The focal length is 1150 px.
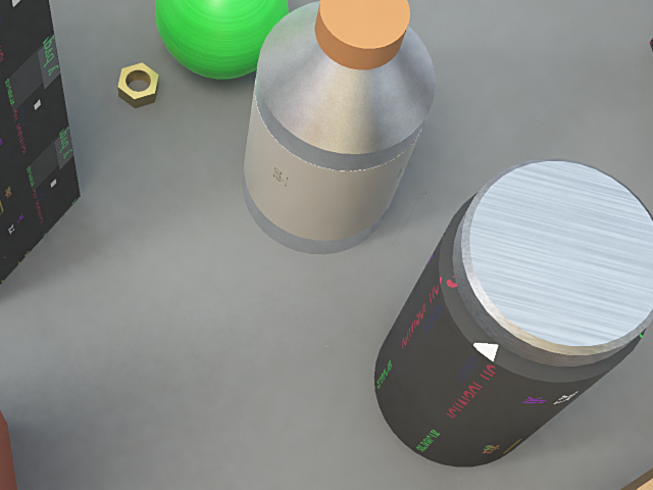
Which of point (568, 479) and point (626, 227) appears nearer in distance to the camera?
point (626, 227)

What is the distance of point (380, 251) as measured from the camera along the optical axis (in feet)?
1.599

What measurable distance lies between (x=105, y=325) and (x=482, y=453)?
0.157 metres

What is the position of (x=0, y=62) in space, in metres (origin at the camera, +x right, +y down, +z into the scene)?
(-0.099, -0.055, 0.347)

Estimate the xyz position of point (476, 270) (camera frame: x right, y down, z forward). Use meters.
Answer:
(0.043, 0.007, 0.329)

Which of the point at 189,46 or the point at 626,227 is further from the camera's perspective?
the point at 189,46

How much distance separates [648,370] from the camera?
48.2cm

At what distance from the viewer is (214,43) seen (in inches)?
18.42

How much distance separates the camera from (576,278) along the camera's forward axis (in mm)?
332

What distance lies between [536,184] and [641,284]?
0.139 ft

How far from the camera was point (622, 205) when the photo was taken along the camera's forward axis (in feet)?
1.128

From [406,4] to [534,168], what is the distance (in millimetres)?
75

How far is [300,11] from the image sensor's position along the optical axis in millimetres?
412

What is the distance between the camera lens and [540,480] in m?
0.457

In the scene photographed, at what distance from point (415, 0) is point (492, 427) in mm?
232

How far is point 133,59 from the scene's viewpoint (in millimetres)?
508

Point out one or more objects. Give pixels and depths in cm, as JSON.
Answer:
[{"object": "bottle", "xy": [334, 121], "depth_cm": 39.3}, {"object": "jar", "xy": [519, 310], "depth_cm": 32.6}, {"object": "nut", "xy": [137, 75], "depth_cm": 50.1}]
